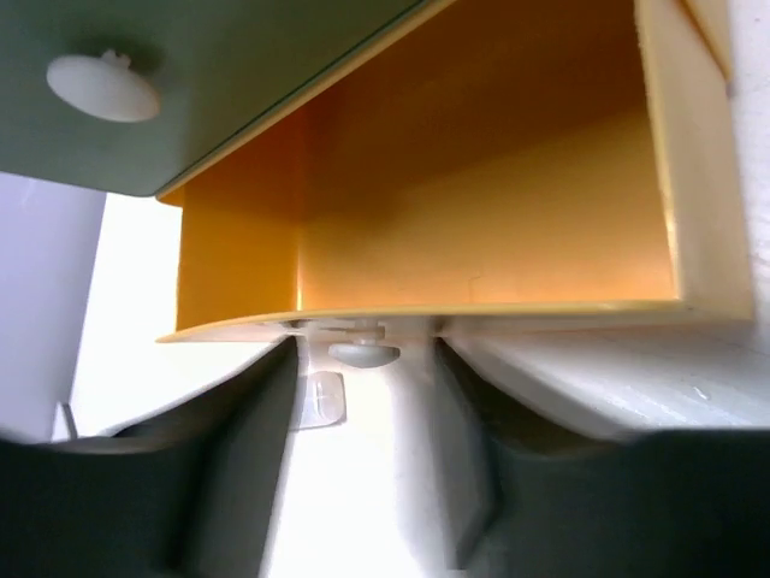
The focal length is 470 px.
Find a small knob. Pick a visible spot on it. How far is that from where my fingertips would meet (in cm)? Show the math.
Where the fingertips would meet: pixel (365, 348), depth: about 14.9 cm
Small knob: pixel (365, 352), depth: about 13.7 cm
Forward = object depth - fingertip depth = 13.7 - 14.9 = -1.2 cm
Right of the fingertips: about 0.0 cm
Down from the fingertips: about 0.0 cm
Total distance = sqrt(forward^2 + right^2 + down^2) = sqrt((-1.2)^2 + 0.0^2 + 0.0^2) = 1.2 cm
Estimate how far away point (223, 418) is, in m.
0.084
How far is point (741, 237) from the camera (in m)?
0.106
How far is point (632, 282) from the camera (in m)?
0.124
